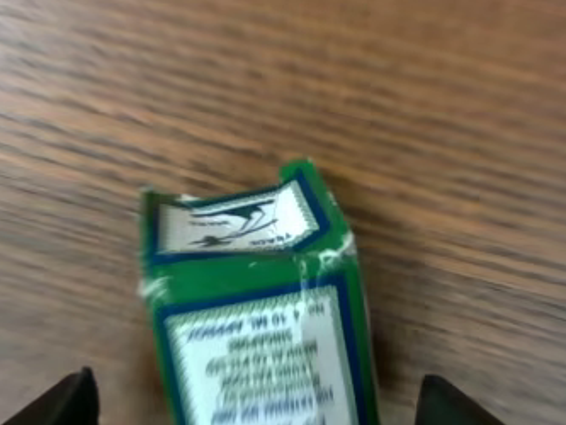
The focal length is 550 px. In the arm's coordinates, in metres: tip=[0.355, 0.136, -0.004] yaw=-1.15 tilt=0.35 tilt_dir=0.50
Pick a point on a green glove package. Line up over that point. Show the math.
Green glove package: pixel (252, 291)
Where the gripper would land: (255, 401)
Gap right in the picture ≈ 0.000 m
Gap up in the picture ≈ 0.025 m
Picture right, in the arm's axes = (cos(yaw), sin(yaw)) = (cos(-1.15), sin(-1.15)) = (0.408, -0.913)
Picture up, in the arm's axes = (-sin(yaw), cos(yaw)) = (0.913, 0.408)
Move = gap right × picture right + gap up × picture up = 0.000 × (0.408, -0.913) + 0.025 × (0.913, 0.408) = (0.023, 0.010) m
Target = tip + move = (0.355, 0.136) + (0.023, 0.010) = (0.378, 0.146) m
Length of the move = √(0.023² + 0.010²) = 0.025 m
Lined up already (within 0.02 m)? 0.025 ≥ 0.02, so no
